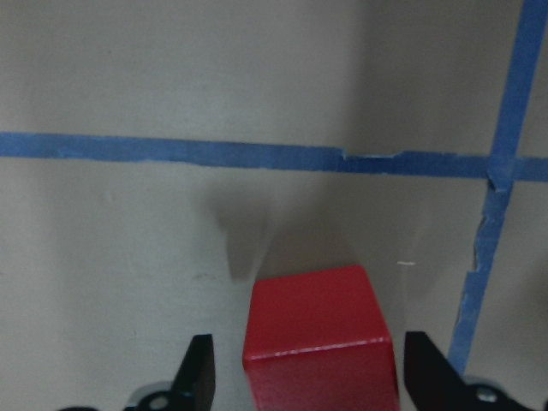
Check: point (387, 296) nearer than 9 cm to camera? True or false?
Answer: false
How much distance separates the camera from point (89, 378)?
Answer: approximately 19.3 cm
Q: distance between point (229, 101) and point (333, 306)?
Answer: approximately 8.6 cm
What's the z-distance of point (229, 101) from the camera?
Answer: approximately 14.8 cm
